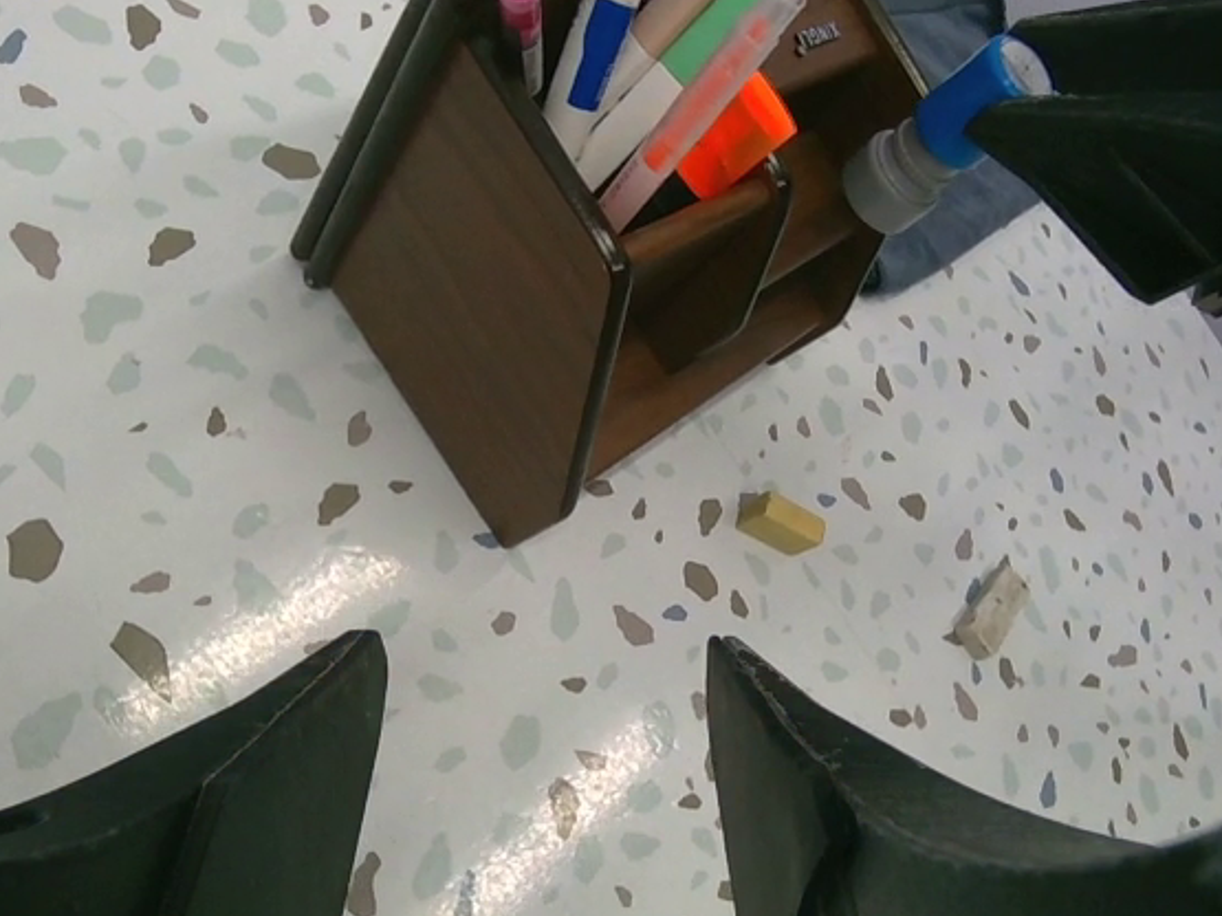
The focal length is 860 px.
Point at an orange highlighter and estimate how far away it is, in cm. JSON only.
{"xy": [756, 124], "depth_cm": 24.0}
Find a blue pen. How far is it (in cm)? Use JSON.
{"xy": [580, 69], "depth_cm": 22.8}
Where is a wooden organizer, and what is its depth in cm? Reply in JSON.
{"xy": [544, 340], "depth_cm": 24.6}
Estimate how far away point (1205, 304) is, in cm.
26.5
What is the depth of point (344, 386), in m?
0.314
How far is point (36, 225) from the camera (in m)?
0.279
